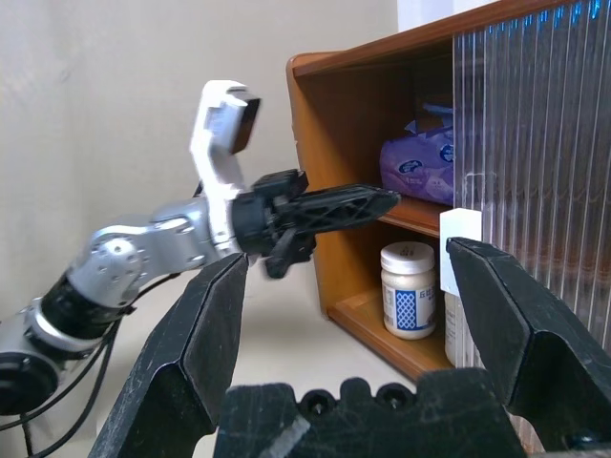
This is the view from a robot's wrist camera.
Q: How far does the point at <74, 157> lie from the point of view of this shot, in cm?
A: 61.2 cm.
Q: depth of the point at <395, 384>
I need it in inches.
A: 2.4 in.
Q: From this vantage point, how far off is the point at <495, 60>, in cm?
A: 19.9 cm.
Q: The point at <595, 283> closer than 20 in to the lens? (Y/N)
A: Y.
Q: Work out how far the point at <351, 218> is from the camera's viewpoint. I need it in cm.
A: 24.3 cm.
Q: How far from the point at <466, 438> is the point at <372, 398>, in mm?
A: 15 mm.
